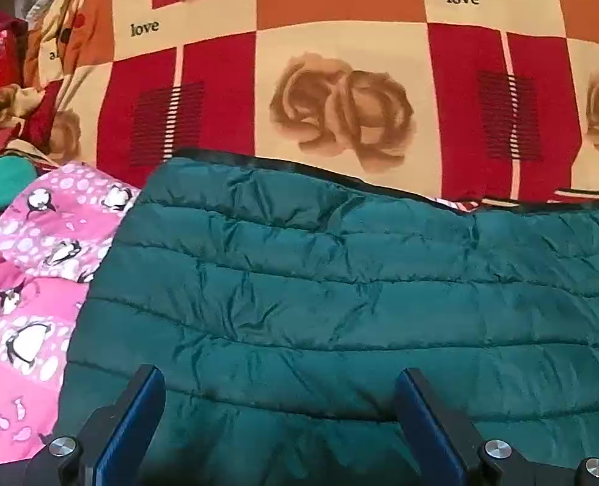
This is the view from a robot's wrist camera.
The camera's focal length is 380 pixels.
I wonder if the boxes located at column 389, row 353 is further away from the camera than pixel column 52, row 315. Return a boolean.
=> I don't see any boxes in this image.
Distance of the dark green quilted jacket located at column 375, row 309 from the lens? Use a full sentence.
=> The dark green quilted jacket located at column 375, row 309 sits 7.4 inches from the camera.
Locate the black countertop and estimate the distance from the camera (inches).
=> I'd need a view that shows the black countertop, and this one doesn't.
